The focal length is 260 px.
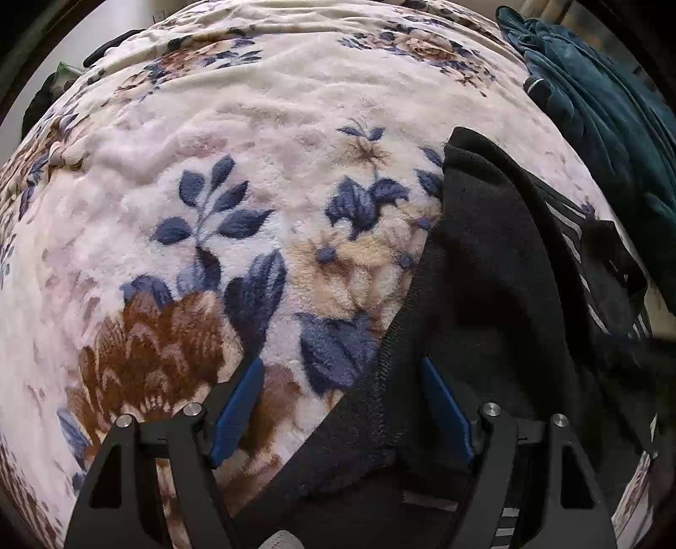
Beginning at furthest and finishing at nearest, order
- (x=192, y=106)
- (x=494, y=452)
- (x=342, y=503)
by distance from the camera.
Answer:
1. (x=192, y=106)
2. (x=342, y=503)
3. (x=494, y=452)

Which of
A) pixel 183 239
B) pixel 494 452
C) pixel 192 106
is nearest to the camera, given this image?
pixel 494 452

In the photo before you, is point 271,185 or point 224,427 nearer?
point 224,427

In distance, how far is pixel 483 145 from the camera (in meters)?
0.139

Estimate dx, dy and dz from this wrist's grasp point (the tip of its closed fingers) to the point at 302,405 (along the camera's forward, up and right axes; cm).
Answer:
(-2.4, -2.0, -1.8)

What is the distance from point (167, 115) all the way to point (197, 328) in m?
0.189

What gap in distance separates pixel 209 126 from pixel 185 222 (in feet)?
0.274

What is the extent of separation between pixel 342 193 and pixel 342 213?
0.045 feet

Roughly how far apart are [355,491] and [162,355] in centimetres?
11.5

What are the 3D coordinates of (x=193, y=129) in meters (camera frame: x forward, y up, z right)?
(0.140, 0.115, -0.111)

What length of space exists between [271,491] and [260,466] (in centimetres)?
1.5

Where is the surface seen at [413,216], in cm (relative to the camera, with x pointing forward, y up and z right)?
(14.2, 4.0, 4.1)

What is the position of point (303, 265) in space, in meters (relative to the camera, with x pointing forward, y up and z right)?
(0.124, 0.010, -0.020)

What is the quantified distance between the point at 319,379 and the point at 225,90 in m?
0.237

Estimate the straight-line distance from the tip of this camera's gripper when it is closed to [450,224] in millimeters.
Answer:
92

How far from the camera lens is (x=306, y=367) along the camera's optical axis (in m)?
0.112

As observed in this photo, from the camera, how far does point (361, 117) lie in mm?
162

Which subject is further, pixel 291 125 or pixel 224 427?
pixel 291 125

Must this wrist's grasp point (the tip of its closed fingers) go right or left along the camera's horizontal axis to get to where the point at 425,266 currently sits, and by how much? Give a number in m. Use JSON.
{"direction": "right", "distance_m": 0.044}

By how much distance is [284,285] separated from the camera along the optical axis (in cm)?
12.0

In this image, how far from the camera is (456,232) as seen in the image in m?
0.130

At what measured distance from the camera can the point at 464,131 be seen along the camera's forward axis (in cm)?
14.7

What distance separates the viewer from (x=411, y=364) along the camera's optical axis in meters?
0.115

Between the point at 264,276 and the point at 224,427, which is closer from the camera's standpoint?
the point at 224,427

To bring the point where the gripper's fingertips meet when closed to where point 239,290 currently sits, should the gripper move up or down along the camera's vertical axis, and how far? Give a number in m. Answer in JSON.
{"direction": "up", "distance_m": 0.032}

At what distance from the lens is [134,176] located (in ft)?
0.420

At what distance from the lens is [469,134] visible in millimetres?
145
